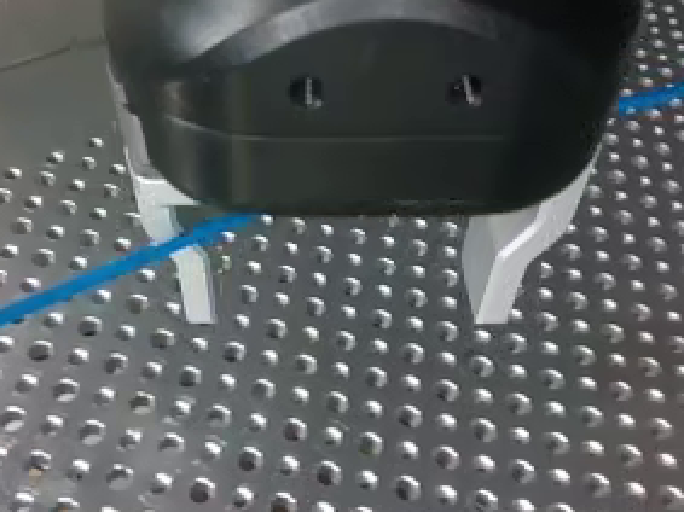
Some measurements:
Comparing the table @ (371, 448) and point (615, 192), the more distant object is point (615, 192).
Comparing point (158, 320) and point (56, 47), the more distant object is point (56, 47).
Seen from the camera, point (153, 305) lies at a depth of two hundred ninety millimetres.
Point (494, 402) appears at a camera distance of two hundred ninety-one millimetres.
